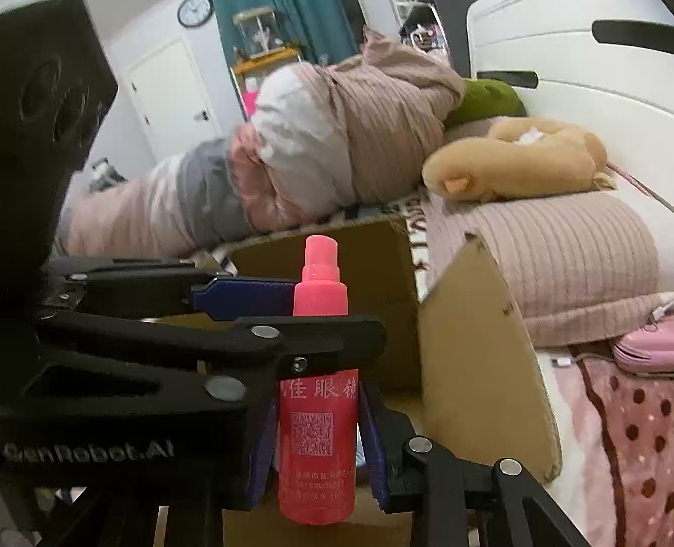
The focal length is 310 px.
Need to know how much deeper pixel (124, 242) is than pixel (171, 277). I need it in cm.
53.3 cm
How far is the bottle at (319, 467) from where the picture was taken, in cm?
9.0 cm
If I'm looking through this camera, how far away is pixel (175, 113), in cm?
274.5 cm
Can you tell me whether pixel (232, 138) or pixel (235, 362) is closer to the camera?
pixel (235, 362)
